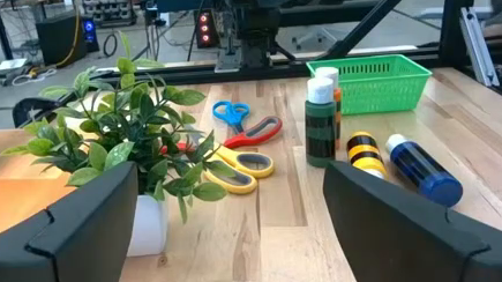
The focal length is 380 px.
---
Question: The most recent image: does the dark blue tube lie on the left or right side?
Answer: right

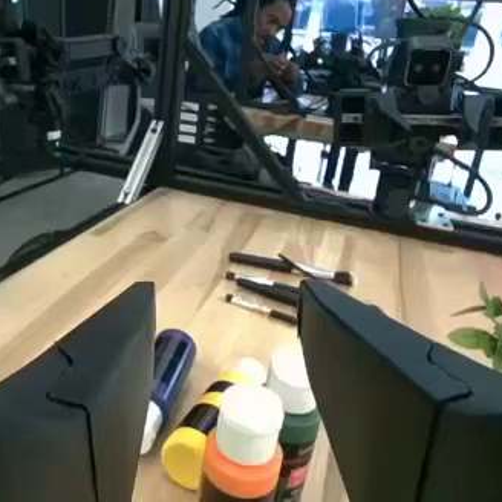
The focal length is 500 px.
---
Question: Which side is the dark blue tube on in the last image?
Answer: left

